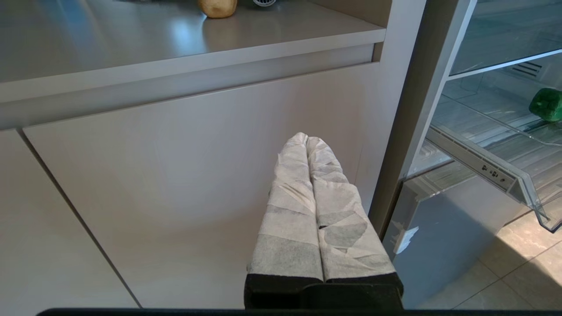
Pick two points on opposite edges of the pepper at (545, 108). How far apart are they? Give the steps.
Real size ≈ 8.6 cm
Edges: (545, 87), (545, 121)
Size in pixels = 121 - 87 = 34 px
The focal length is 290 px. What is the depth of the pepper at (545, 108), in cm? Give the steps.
Depth = focal length × real size / size in pixels = 290 × 8.6 / 34 = 73.4 cm
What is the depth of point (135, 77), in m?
0.28
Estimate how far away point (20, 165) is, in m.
0.29
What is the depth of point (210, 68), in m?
0.31
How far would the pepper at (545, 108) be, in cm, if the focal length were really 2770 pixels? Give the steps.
Depth = focal length × real size / size in pixels = 2770 × 8.6 / 34 = 700.6 cm
